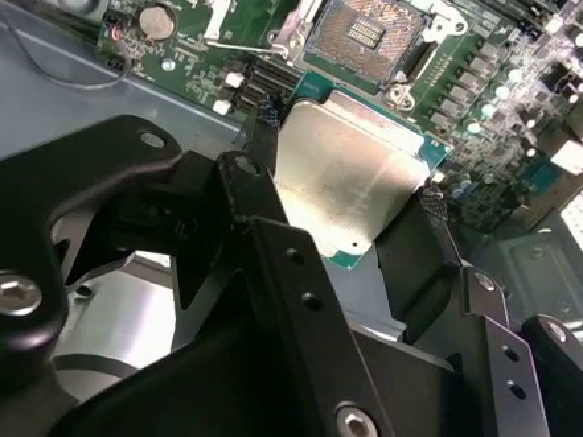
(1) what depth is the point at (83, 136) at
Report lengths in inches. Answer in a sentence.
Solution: Seen from the camera, the point at (83, 136) lies at a depth of 3.8 inches.
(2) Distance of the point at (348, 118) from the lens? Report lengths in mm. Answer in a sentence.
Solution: Measured from the camera, the point at (348, 118) is 144 millimetres away.
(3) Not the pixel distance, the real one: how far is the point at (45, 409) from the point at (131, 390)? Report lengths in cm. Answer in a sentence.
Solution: The point at (131, 390) lies at a distance from the point at (45, 409) of about 1.0 centimetres.
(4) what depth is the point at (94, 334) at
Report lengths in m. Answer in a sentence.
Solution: The camera sees the point at (94, 334) at a depth of 0.401 metres.
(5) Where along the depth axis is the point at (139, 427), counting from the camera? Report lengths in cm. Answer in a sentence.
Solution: Looking through the camera, the point at (139, 427) is about 6.2 centimetres away.
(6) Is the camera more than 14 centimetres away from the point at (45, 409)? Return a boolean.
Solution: False
